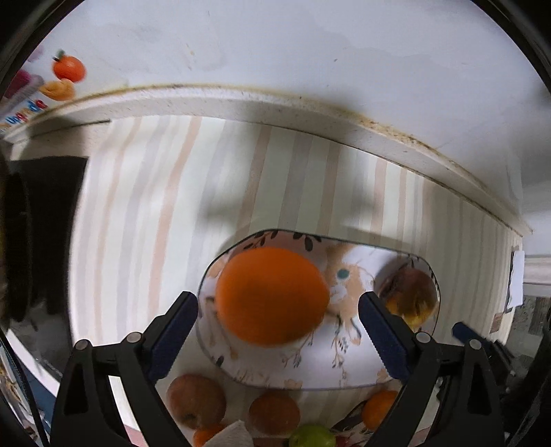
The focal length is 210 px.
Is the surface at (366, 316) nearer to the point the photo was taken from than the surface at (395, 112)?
yes
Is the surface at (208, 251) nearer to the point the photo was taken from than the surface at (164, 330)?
no
